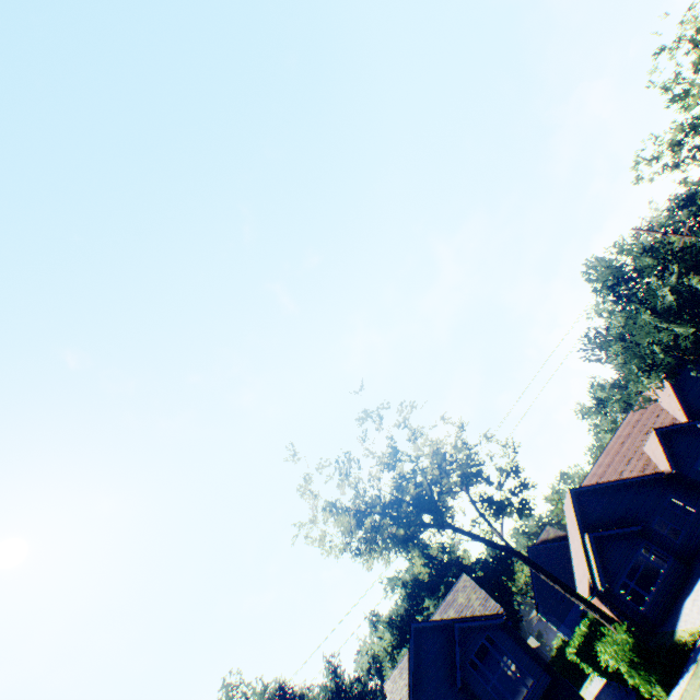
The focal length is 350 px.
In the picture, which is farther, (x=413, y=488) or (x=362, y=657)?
(x=362, y=657)

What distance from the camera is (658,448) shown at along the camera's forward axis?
2695 cm

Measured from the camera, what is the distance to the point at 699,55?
37.9m

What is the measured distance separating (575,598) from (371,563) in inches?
524

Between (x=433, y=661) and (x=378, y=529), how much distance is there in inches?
479

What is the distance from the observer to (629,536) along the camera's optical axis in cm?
2469

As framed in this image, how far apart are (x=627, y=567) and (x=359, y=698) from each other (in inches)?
1745

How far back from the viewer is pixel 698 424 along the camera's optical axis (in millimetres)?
27250

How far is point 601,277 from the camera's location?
29031 mm

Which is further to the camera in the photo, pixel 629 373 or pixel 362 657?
pixel 362 657

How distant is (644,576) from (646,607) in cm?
1197

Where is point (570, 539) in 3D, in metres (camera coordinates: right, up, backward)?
(19.63, -16.90, -31.17)

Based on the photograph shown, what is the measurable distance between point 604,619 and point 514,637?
32.1 ft

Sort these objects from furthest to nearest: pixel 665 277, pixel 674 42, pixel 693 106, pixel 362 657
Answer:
pixel 362 657 → pixel 693 106 → pixel 674 42 → pixel 665 277

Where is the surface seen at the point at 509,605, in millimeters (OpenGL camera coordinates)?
(27850, -44693, -61250)

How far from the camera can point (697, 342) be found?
27.8 meters

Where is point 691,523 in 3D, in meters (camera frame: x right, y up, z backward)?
(24.15, -12.25, -24.73)

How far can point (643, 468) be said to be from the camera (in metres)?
28.6

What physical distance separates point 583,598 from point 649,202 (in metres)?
29.4

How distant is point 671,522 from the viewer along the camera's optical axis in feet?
82.6

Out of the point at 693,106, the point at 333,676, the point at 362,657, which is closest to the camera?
the point at 693,106

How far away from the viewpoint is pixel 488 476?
2725 cm

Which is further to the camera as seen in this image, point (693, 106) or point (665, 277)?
point (693, 106)
